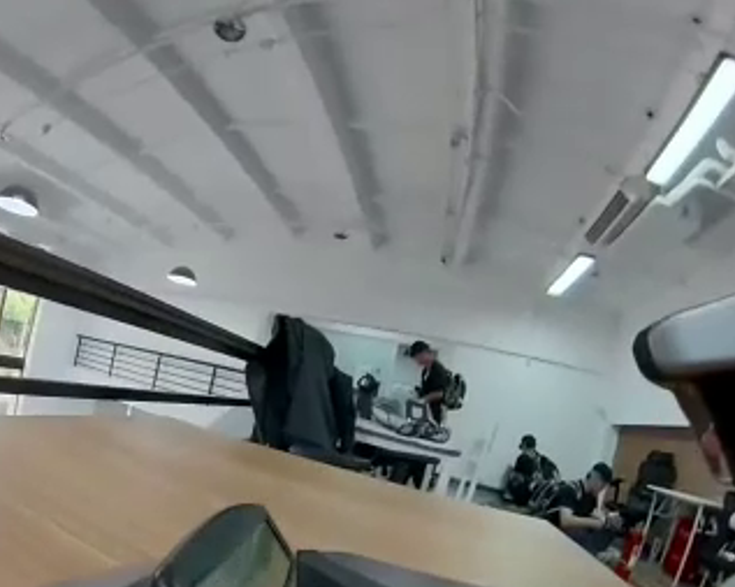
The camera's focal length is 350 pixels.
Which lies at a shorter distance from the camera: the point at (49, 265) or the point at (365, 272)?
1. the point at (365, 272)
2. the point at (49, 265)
2
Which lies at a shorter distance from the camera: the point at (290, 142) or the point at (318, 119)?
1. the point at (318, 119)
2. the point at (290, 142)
1
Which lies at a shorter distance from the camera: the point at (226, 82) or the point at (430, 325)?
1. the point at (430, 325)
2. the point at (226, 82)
2
